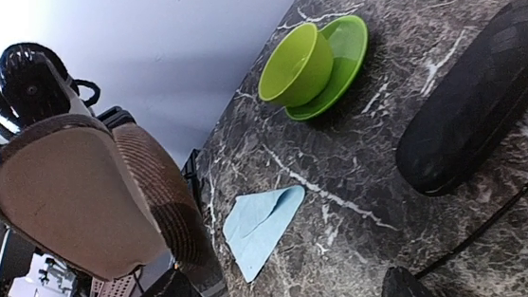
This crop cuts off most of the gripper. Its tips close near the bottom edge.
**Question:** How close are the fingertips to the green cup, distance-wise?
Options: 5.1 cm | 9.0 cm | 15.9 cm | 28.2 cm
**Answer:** 28.2 cm

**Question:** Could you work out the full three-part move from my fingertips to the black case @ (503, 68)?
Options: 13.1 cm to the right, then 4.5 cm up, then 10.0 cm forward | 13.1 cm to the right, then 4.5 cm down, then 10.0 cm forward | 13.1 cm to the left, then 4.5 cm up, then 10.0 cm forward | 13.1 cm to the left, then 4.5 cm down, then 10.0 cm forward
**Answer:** 13.1 cm to the right, then 4.5 cm up, then 10.0 cm forward

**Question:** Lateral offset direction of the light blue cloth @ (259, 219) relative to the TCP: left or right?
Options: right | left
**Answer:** left

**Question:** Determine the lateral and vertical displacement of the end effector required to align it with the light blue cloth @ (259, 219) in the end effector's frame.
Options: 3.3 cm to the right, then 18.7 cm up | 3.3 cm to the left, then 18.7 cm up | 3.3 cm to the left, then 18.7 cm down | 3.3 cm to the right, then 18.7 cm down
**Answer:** 3.3 cm to the left, then 18.7 cm down

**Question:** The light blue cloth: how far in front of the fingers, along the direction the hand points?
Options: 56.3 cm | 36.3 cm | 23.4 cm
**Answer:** 23.4 cm

